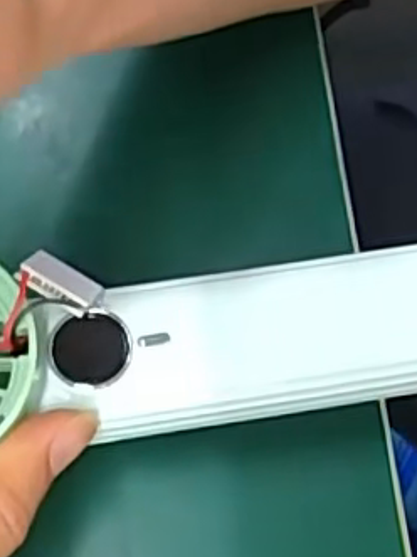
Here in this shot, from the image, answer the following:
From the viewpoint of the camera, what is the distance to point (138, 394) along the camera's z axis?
243 mm

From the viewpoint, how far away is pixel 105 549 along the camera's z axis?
0.882ft

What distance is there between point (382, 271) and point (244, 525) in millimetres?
84

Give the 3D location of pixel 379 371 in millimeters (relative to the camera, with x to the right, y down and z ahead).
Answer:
(45, 24, 253)

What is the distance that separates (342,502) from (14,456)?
0.107 meters

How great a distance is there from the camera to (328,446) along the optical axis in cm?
28.6

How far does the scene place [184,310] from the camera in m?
0.252

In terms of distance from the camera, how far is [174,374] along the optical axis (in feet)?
0.806

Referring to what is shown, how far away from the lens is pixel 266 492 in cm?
28.1

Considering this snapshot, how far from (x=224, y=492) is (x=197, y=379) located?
0.163 feet

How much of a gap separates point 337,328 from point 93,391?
6.7 centimetres

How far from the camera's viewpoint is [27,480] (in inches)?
8.59

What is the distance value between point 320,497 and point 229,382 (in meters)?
0.057

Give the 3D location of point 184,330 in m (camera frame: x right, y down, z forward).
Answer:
(-0.007, 0.014, 0.250)

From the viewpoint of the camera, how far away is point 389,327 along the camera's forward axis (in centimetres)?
25.5

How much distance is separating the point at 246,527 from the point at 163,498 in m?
0.025

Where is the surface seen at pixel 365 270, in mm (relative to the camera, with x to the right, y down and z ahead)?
(43, -3, 261)

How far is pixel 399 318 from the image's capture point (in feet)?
0.839
